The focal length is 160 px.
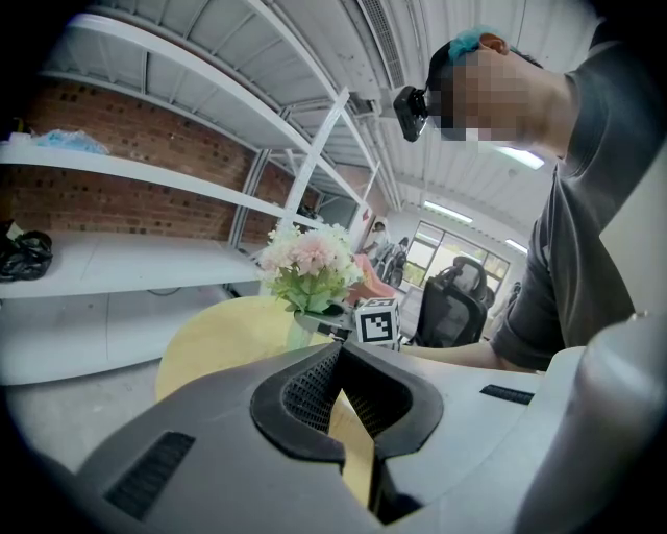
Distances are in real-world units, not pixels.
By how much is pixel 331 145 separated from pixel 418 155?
1.976 m

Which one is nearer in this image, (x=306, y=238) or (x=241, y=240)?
(x=306, y=238)

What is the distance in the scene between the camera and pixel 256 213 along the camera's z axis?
4.594 feet

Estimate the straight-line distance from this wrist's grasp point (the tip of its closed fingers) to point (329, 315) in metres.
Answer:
0.199

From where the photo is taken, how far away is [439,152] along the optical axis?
2.026m

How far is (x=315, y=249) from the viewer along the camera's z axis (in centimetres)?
24.8

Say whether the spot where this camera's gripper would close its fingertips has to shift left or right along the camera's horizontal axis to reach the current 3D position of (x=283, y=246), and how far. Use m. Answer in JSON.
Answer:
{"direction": "left", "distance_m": 0.102}

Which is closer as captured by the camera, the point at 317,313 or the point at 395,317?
the point at 395,317

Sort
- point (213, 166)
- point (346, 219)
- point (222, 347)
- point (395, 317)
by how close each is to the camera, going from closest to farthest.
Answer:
point (395, 317) < point (222, 347) < point (213, 166) < point (346, 219)

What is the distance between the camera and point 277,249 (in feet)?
0.875

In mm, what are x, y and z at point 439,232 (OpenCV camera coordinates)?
(3571, -1253, 4991)

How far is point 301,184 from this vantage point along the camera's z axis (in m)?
0.906

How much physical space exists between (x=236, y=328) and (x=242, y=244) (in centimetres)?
126.4

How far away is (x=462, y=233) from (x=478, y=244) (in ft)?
2.352

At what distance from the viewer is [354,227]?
1.975m

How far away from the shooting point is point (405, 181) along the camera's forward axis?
334.6 centimetres

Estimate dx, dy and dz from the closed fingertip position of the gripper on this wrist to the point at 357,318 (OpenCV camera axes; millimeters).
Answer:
(24, 32, 144)

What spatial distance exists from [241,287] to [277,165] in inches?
48.03

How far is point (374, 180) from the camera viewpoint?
11.940ft

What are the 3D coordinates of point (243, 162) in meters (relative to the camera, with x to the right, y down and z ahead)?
(-0.788, -0.872, 1.048)

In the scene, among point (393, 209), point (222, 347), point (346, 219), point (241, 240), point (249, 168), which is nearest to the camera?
point (222, 347)

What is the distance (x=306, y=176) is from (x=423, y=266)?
555.7 cm

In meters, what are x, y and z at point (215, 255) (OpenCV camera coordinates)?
(-0.827, -0.082, 0.900)

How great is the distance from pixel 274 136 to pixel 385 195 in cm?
436.4

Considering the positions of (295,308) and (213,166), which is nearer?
(295,308)

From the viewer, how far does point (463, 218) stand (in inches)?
121.01

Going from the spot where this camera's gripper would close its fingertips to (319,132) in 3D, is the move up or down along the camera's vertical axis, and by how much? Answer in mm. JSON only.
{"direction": "up", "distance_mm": 889}
